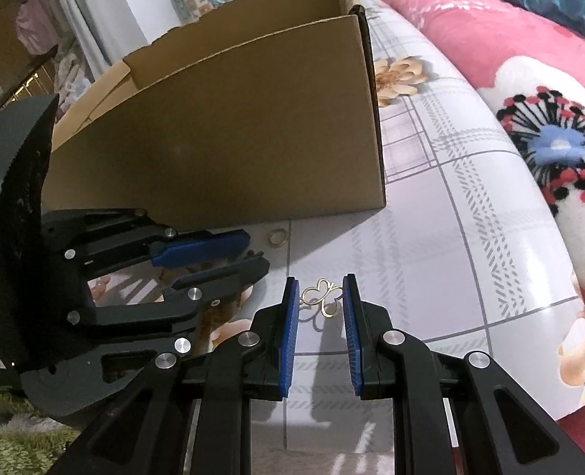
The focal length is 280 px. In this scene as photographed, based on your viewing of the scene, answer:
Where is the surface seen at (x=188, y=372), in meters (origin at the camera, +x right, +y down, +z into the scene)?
(-0.032, 0.041, 0.073)

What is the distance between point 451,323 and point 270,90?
0.412 feet

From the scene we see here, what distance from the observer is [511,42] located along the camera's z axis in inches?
6.20

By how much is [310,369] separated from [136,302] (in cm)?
14.4

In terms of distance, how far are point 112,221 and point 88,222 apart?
18 millimetres

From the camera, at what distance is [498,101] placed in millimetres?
155

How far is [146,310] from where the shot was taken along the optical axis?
10.8 centimetres

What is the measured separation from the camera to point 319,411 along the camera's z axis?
0.381ft

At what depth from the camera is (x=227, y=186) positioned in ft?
0.49

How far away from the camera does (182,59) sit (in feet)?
0.89

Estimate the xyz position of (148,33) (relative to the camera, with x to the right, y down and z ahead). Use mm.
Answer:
(-1006, -1293, 1270)

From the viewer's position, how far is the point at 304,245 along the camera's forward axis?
0.545ft

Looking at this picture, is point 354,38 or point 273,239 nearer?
point 354,38

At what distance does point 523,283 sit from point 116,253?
0.675 feet

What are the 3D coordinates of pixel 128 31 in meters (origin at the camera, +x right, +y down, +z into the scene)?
(-1.126, -1.277, 1.178)

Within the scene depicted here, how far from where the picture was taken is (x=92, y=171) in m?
0.14

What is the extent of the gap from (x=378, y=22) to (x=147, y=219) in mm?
387

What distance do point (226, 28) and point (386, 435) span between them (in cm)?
37.1

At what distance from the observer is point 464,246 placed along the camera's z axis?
0.391 ft

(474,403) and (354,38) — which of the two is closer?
(474,403)

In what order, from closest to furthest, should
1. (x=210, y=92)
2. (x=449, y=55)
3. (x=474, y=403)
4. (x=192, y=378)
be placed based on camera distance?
1. (x=474, y=403)
2. (x=192, y=378)
3. (x=210, y=92)
4. (x=449, y=55)

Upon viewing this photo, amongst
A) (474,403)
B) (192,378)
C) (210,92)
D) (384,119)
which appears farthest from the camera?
(384,119)

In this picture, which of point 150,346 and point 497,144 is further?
point 497,144
